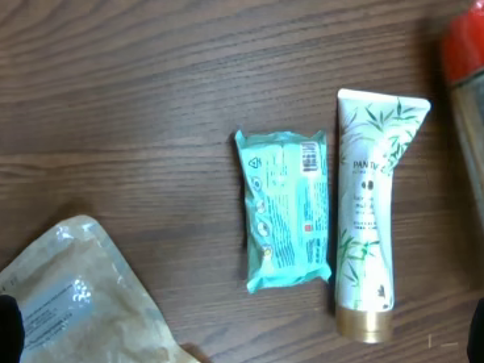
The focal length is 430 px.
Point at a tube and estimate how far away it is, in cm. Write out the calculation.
Location: (382, 117)
Edge pixels: (354, 339), (384, 95)
Apparent span = sqrt((384 - 354)^2 + (339 - 95)^2) = 246 px
True span ≈ 20.8 cm
Distance from the camera = focal length * true span / apparent span = 430 * 20.8 / 246 = 36.4 cm
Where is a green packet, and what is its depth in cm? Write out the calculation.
Location: (282, 155)
Edge pixels: (279, 133), (292, 284)
Apparent span = sqrt((292 - 279)^2 + (284 - 133)^2) = 152 px
True span ≈ 12.4 cm
Distance from the camera = focal length * true span / apparent span = 430 * 12.4 / 152 = 35.1 cm
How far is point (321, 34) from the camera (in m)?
0.377
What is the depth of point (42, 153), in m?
0.333
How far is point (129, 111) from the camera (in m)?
0.346
